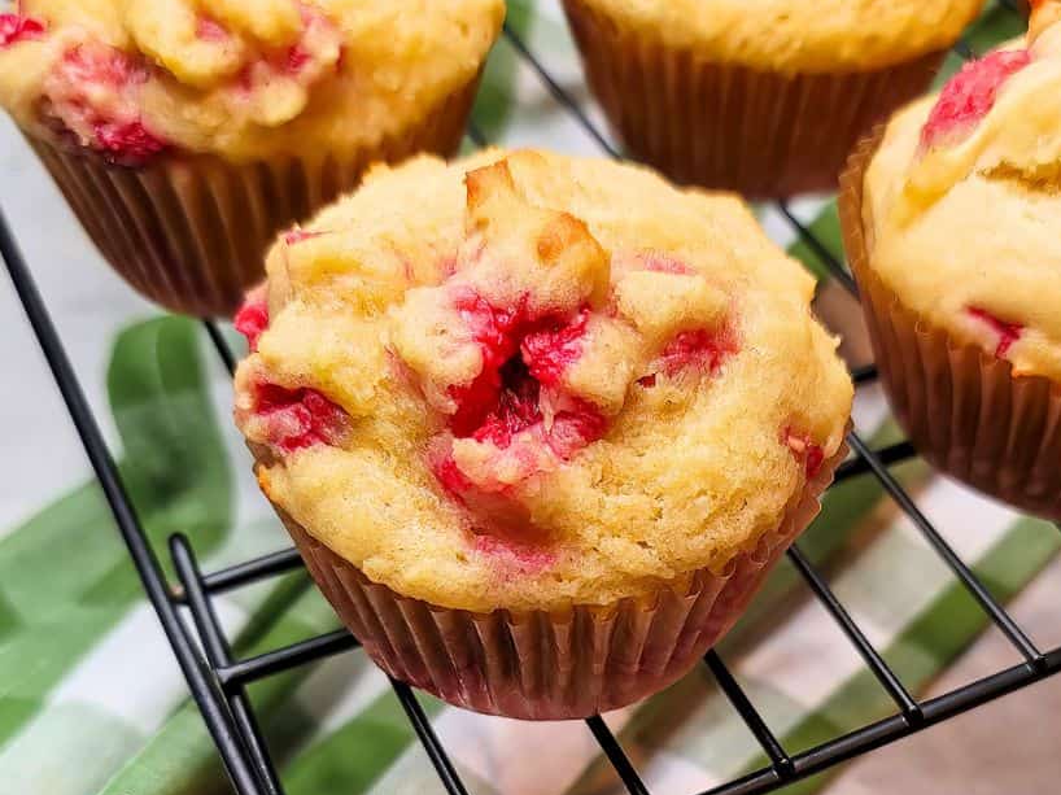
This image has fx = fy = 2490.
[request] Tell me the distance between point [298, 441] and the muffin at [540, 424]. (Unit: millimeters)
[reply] 29 millimeters.
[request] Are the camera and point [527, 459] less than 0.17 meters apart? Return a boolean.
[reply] False
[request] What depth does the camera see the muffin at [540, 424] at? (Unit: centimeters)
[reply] 28.7 centimeters.
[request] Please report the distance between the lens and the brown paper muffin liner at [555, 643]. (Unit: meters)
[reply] 0.297 meters.
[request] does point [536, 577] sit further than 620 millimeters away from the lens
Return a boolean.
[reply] False
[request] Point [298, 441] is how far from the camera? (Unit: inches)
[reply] 11.4 inches.
